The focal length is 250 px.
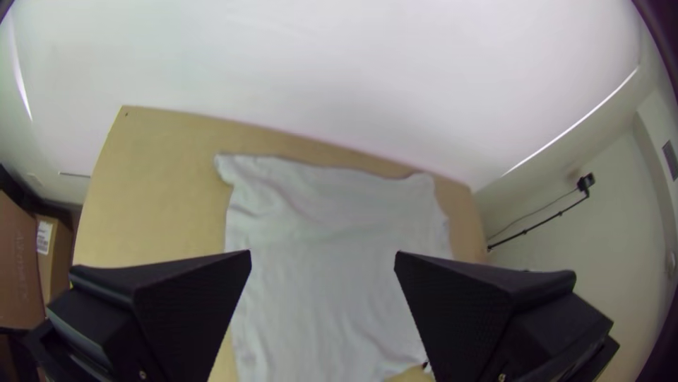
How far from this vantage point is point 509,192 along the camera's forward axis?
141.6 centimetres

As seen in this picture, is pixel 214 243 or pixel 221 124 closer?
pixel 214 243

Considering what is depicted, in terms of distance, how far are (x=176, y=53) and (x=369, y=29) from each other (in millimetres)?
349

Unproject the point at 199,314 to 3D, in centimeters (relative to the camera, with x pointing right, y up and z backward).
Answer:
(-3.8, -3.7, -6.2)

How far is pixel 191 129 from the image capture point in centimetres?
44.1

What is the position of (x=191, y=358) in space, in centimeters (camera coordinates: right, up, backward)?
(-4.0, -5.0, -5.3)

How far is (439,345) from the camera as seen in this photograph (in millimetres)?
65

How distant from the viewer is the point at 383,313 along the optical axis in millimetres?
468

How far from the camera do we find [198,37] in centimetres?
31.6

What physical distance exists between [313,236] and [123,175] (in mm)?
389

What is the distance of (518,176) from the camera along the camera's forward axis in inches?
47.75

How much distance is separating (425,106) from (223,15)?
0.485m

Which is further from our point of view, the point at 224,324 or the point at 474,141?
the point at 474,141

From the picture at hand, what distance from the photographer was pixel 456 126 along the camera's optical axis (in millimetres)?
616

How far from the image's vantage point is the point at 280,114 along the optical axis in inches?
20.61

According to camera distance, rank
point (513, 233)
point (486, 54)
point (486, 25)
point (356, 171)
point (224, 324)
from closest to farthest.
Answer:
point (224, 324), point (486, 25), point (486, 54), point (356, 171), point (513, 233)

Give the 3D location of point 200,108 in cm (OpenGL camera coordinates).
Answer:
(-27.1, 18.7, -46.4)

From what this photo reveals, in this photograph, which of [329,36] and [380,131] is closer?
[329,36]

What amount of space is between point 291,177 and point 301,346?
13.22 inches

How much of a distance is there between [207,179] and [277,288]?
0.769 feet

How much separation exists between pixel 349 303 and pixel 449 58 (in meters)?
0.543

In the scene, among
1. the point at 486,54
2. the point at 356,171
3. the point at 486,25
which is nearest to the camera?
the point at 486,25

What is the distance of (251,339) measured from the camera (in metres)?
0.332
